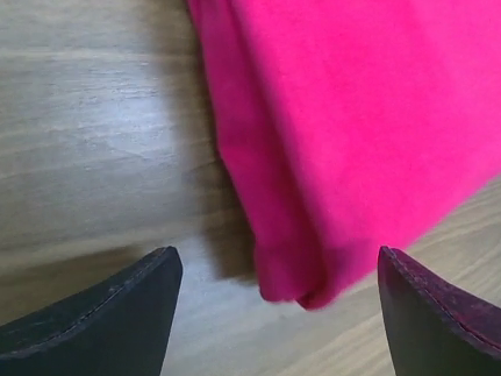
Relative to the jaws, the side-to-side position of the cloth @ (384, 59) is 38 millimeters to the right.
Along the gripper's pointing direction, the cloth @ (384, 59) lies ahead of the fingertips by 65 millimeters.
